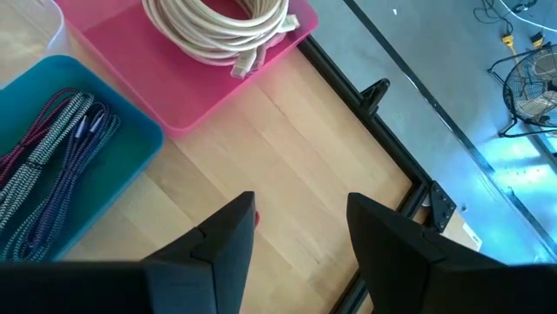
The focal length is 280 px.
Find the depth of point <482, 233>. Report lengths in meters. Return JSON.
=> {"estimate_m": 1.76}
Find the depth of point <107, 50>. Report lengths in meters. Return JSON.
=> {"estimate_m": 0.34}
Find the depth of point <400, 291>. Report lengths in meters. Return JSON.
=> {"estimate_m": 0.07}
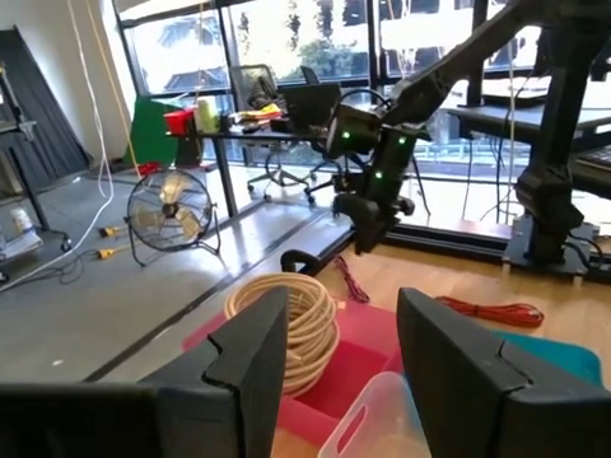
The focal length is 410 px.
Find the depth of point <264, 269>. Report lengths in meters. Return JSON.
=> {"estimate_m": 2.58}
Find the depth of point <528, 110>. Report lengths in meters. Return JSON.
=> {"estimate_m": 1.18}
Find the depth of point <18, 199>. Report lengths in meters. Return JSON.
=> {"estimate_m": 3.64}
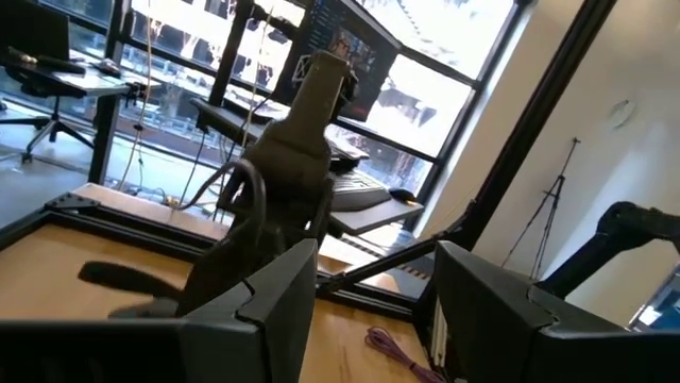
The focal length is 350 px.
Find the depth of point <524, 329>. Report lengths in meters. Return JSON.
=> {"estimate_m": 0.06}
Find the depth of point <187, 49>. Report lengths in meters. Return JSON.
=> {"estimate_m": 3.01}
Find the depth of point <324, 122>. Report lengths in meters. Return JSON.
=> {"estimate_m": 0.32}
